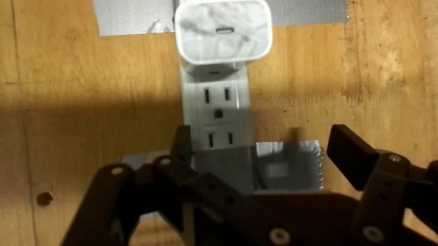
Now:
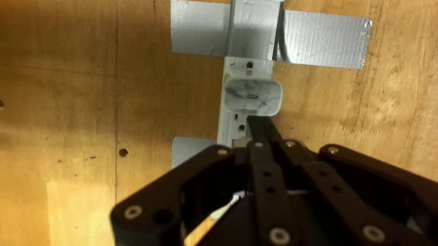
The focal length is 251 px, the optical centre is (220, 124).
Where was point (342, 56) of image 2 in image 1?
[322, 10]
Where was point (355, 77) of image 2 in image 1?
[344, 32]
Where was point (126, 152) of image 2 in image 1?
[49, 197]
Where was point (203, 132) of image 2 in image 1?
[165, 141]
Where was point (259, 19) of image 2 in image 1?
out of view
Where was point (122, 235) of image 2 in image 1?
on the gripper
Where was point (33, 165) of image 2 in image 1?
out of view
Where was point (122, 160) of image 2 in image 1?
[43, 213]
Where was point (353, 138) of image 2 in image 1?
[363, 110]
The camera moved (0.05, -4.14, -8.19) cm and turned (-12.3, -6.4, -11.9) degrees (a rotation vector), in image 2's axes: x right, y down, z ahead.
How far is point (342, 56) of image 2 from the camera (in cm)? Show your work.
Match in image 1: (322, 10)
Lens distortion: small
With the camera's turn undone = (322, 10) rotated by (12.3, 6.4, 11.9) degrees = (405, -40)
Shift in y = -40 - 56 = -96 px
Pixels from centre = -40 - 124 = -164 px
Depth = (focal length × move down - pixels from centre × move ahead) / shift = (251 × (-4.14) - (-164) × (-8.19)) / (-96) = (-1039.14 - 1343.16) / (-96) = -2382.3 / (-96) = 24.8 cm
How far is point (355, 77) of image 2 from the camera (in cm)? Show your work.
Match in image 1: (344, 32)
Lens distortion: small
With the camera's turn undone = (344, 32) rotated by (12.3, 6.4, 11.9) degrees = (423, -7)
Shift in y = -7 - 77 = -84 px
Pixels from centre = -7 - 124 = -131 px
Depth = (focal length × move down - pixels from centre × move ahead) / shift = (251 × (-4.14) - (-131) × (-8.19)) / (-84) = (-1039.14 - 1072.89) / (-84) = -2112.03 / (-84) = 25.1 cm
